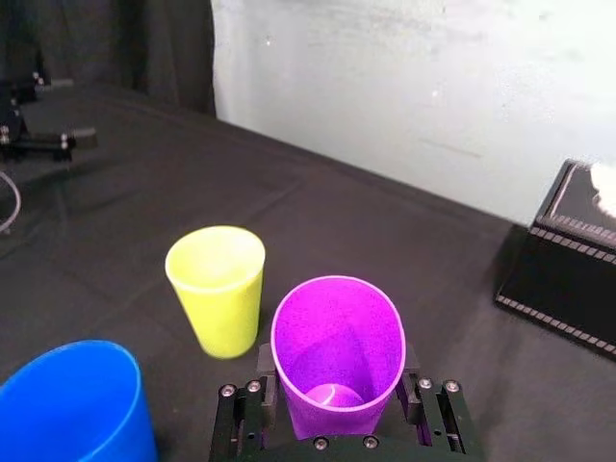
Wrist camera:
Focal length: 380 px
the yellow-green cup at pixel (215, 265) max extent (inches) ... 3.7
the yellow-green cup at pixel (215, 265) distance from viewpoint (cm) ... 28.3
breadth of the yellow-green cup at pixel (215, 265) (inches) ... 2.2
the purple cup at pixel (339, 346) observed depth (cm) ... 19.7
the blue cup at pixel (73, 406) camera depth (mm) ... 207
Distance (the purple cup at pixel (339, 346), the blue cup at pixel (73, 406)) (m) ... 0.150
